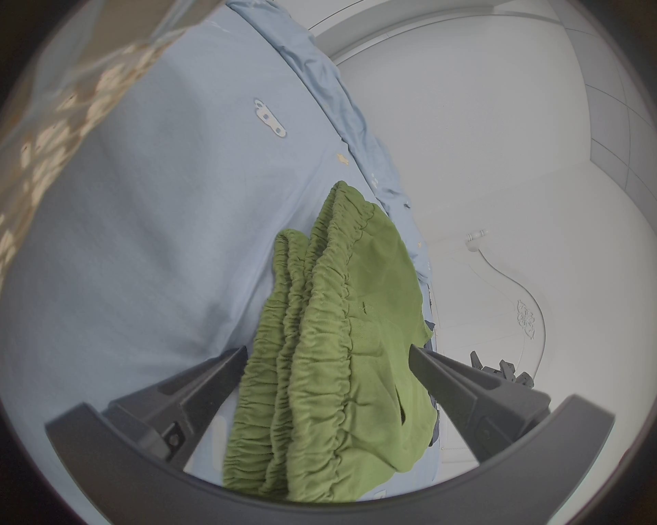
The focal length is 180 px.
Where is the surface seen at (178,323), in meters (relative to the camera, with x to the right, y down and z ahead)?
(-0.058, 0.023, 0.054)

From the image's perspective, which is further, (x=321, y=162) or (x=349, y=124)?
(x=349, y=124)

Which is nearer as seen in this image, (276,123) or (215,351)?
(215,351)

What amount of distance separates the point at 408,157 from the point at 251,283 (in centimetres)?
161.7

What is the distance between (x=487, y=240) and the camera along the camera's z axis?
1026mm

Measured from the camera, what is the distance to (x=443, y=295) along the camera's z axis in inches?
40.17

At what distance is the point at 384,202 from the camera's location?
1.616 feet

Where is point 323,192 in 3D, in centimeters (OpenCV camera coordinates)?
(-0.6, -8.0, 19.6)

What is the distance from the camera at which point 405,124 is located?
1.016m

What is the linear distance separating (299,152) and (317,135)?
101 millimetres

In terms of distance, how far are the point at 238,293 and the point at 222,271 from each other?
0.013 metres

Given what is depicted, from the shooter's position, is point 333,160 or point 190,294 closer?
point 190,294

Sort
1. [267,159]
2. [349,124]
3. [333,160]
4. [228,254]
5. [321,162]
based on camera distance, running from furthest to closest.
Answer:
1. [349,124]
2. [333,160]
3. [321,162]
4. [267,159]
5. [228,254]

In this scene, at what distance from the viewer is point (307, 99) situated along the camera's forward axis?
0.889 ft

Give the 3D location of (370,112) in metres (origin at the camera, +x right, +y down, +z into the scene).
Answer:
(0.279, -0.998, 0.941)

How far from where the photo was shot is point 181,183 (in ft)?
0.219

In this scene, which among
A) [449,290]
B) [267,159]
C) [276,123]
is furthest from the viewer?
[449,290]

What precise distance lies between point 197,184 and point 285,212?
2.56 inches

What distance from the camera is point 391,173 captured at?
0.584m

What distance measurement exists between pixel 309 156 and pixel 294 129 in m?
0.041

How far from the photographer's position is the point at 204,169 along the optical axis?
0.079m

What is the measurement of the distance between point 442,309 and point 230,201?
47.88 inches

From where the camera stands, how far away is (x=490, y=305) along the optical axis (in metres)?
0.792
